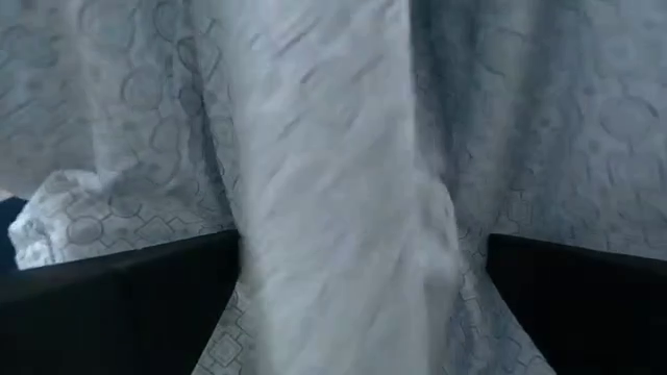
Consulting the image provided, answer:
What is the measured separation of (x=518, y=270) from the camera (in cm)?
8.2

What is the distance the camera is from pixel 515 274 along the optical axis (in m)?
0.083
